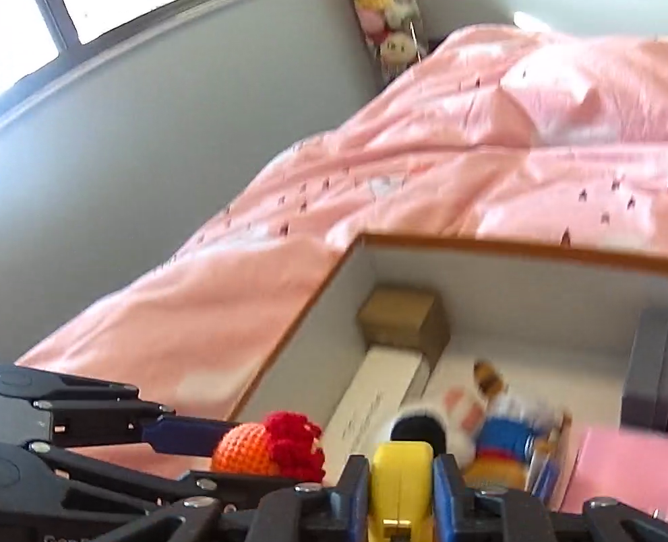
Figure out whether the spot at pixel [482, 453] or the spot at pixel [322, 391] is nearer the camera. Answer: The spot at pixel [482, 453].
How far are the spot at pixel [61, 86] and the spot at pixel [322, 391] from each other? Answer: 1.367 metres.
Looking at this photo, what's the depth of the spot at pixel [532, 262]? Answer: 0.354 metres.
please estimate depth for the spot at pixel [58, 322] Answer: 1.375 metres.
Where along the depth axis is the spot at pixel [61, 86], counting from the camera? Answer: 1.277 metres.
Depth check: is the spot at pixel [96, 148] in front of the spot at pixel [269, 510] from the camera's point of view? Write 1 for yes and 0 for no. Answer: 0
